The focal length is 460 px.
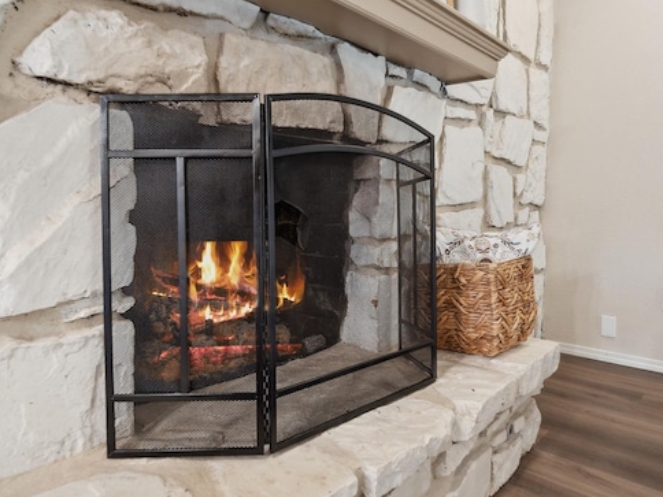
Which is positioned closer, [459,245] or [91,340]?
[91,340]

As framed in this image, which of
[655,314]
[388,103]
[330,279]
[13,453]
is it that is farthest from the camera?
[655,314]

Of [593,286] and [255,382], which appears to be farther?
[593,286]

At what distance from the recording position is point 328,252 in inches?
45.8

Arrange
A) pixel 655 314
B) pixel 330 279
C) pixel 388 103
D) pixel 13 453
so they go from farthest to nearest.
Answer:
pixel 655 314 → pixel 388 103 → pixel 330 279 → pixel 13 453

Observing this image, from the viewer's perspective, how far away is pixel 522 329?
1.50m

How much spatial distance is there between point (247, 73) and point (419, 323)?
81 centimetres

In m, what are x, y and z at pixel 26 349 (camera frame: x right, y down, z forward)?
(-0.53, 0.18, 0.76)

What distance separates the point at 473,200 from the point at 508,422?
2.76 ft

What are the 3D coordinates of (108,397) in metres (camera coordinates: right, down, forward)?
(-0.42, 0.28, 0.84)

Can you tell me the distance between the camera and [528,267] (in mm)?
1502

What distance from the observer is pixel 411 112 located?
5.00 feet

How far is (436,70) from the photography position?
155 cm

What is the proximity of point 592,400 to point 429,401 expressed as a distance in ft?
3.87

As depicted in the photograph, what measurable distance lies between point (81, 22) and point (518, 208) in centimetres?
203

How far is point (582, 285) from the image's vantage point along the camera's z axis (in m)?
2.51

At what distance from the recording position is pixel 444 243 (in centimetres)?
147

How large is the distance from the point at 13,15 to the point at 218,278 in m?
0.59

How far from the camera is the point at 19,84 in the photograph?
75 centimetres

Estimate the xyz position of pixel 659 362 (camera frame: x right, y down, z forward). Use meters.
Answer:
(1.56, 0.54, 2.30)

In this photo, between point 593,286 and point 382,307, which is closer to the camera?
point 382,307

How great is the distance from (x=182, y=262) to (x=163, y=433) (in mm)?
354

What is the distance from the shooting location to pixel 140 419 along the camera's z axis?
3.10ft
